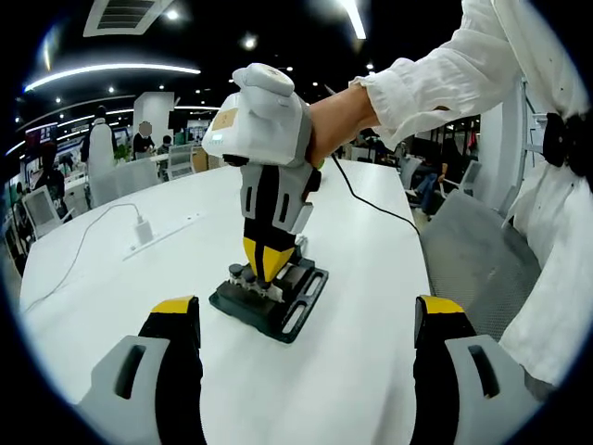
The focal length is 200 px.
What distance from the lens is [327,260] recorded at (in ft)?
1.239

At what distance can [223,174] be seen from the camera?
43.69 inches

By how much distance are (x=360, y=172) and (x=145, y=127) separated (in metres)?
4.127

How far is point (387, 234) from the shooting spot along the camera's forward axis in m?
0.492

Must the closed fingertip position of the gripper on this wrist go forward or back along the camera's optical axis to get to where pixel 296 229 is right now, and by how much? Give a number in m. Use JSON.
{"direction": "forward", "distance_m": 0.063}

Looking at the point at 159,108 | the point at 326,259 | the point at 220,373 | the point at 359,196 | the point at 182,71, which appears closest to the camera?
the point at 220,373

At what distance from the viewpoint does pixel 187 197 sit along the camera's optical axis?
69.8cm

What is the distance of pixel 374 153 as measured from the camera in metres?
4.019

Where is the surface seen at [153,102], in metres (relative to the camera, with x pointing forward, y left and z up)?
(3.655, 4.320, 3.308)

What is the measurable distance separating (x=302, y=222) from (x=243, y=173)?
0.083m

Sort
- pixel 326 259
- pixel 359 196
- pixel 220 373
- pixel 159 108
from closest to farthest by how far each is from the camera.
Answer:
pixel 220 373, pixel 326 259, pixel 359 196, pixel 159 108

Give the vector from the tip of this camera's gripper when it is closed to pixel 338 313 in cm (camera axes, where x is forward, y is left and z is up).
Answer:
(13.6, -4.7, -7.9)

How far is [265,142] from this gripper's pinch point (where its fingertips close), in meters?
0.113

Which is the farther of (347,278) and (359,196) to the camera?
(359,196)

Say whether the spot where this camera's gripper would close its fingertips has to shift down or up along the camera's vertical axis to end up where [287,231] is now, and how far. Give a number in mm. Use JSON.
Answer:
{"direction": "up", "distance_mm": 46}

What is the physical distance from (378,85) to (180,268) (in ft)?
1.354

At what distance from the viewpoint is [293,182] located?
0.548ft

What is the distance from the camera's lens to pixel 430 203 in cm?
222.1

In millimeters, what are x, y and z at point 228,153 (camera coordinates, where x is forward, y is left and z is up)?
(126, 53, 45)

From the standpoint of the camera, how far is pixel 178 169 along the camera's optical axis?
8.868ft

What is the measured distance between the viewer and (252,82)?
0.319 ft

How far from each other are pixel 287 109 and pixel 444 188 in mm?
2633

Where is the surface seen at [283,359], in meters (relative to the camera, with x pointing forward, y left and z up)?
(0.180, 0.022, -0.163)

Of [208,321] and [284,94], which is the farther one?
[208,321]

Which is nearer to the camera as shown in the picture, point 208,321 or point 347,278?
point 208,321

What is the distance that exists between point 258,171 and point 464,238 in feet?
1.265

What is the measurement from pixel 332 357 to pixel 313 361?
23 mm
